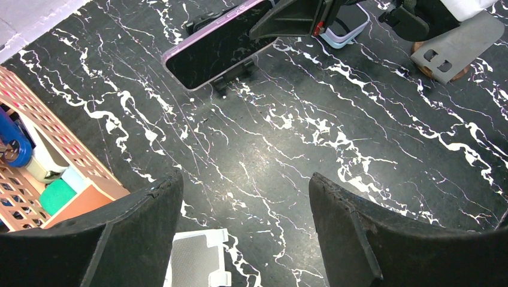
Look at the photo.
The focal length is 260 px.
Measured from the fingertips, the phone seen at 219,47 is 22.1 centimeters away.
Along the tool axis, the lavender case seen at 174,54 sits beyond the tool tip by 18.6 centimeters.
To line up with the lavender case seen at 174,54, the gripper must shift left.
